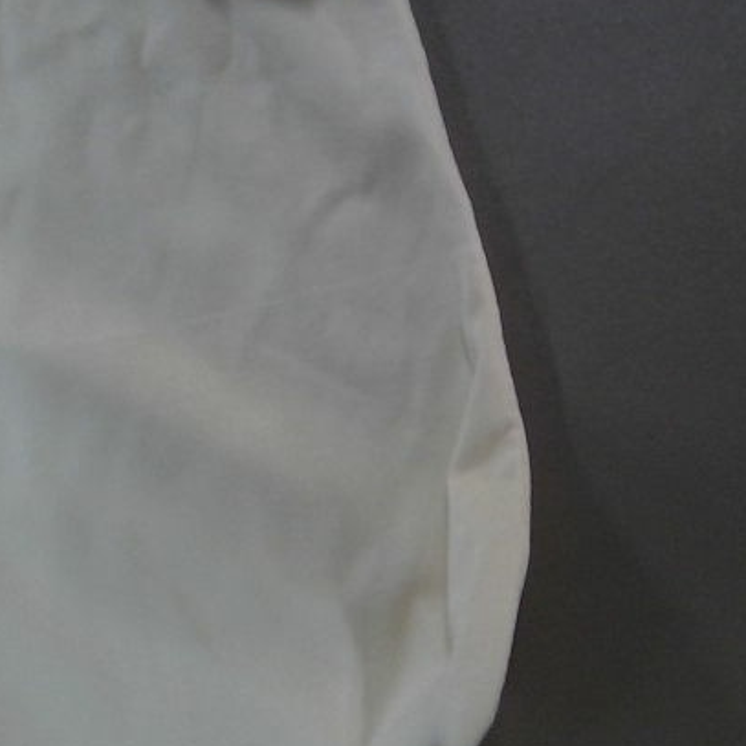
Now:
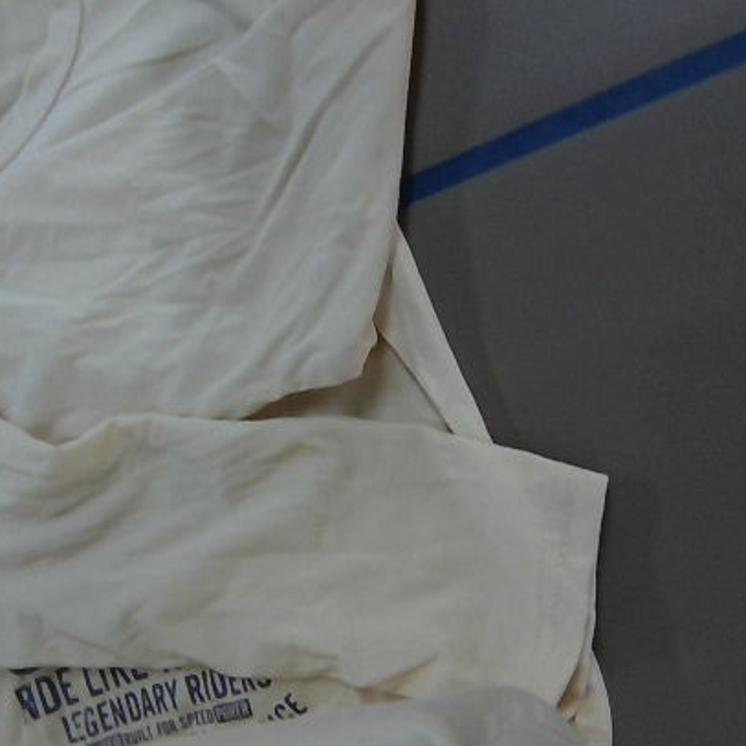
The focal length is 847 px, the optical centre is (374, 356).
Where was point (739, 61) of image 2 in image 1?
out of view
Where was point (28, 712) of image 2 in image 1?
out of view
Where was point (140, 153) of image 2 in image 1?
out of view
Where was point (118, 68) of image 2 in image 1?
out of view
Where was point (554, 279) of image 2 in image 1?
out of view
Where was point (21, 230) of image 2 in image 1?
out of view
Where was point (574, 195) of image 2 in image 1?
out of view
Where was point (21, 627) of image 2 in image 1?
out of view
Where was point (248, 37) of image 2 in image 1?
out of view
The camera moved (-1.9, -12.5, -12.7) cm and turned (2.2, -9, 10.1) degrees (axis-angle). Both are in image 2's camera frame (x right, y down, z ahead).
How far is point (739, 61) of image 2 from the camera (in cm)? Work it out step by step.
Match in image 1: out of view, so can't triangulate
Depth ≈ 28.0 cm
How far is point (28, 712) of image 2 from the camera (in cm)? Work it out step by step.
Match in image 1: out of view, so can't triangulate
Depth ≈ 38.5 cm
